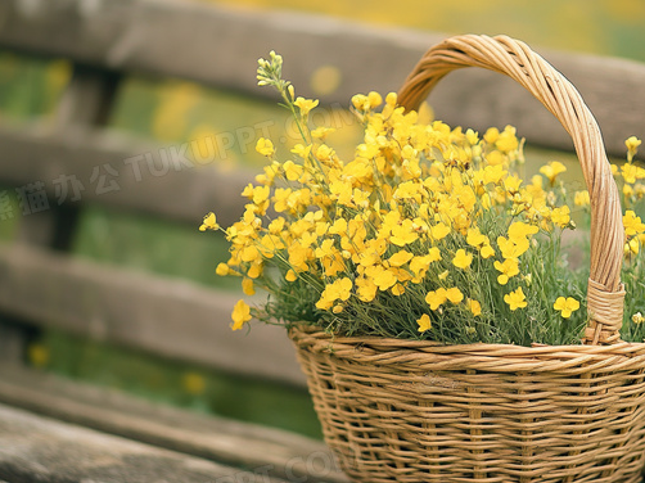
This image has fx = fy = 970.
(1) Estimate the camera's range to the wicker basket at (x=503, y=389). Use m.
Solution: 0.682 m
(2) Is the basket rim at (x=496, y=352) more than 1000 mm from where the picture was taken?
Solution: No
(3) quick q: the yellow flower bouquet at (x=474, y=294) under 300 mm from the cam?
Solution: No
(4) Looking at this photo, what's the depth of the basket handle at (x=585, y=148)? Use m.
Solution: 0.675 m
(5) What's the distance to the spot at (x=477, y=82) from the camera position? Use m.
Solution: 1.018 m
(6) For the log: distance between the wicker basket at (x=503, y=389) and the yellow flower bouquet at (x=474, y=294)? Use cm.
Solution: 7.0 cm
